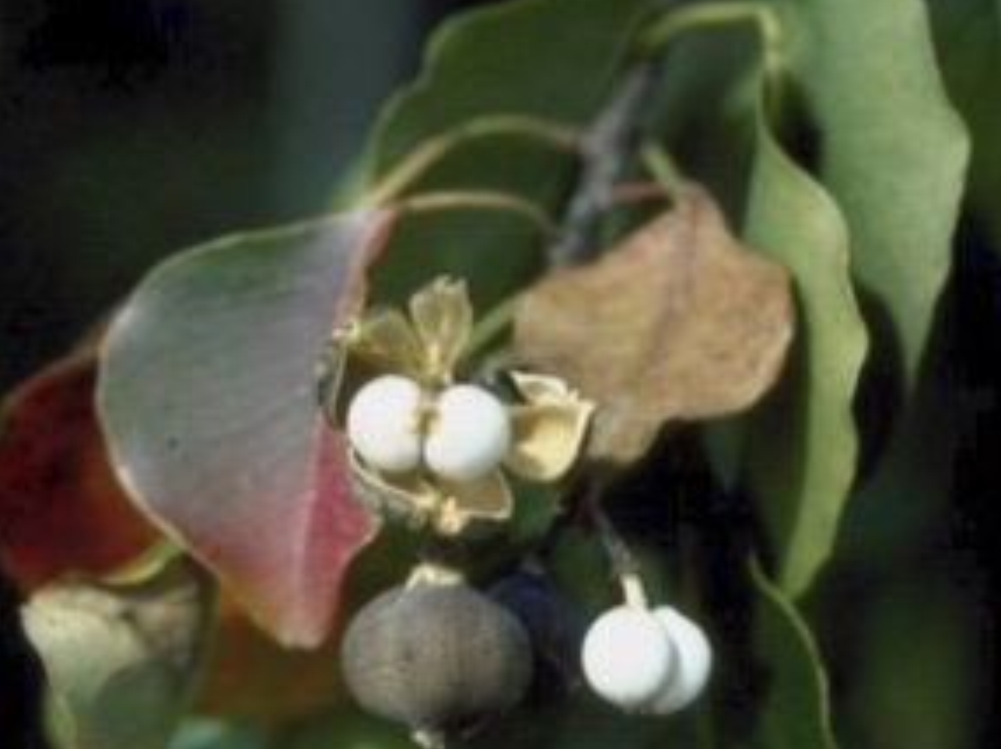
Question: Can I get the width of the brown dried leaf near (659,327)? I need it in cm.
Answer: 1.9

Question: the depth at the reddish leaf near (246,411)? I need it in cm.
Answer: 36.5

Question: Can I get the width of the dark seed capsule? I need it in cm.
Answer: 1.3

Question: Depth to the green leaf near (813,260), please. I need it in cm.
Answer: 36.5

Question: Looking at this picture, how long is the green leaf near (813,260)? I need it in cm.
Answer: 4.3

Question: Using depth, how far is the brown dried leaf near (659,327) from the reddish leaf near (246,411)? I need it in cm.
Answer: 3.0

